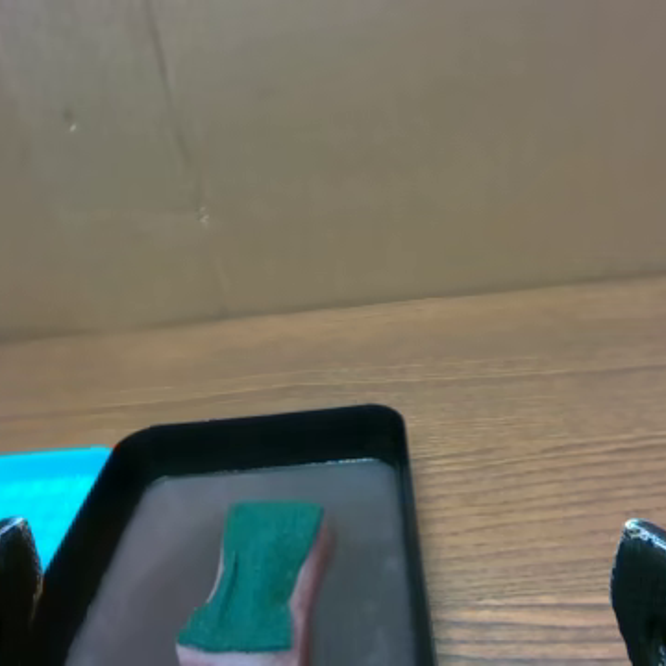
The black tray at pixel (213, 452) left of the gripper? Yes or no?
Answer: Yes
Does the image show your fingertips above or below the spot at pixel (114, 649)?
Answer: In the image, the fingertips are above the spot at pixel (114, 649).
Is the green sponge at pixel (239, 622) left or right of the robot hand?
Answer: Left for the green sponge at pixel (239, 622).
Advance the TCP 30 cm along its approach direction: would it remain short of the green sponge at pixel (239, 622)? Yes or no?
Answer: No
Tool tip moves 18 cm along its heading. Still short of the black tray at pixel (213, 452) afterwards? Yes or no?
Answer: Yes
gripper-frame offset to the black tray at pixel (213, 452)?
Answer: It's 7.5 cm left, 17.1 cm down and 26.1 cm forward in the gripper's frame.
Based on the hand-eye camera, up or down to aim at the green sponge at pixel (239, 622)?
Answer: Down.
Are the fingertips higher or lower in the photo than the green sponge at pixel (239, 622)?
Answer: In the photo, the fingertips appear higher than the green sponge at pixel (239, 622).
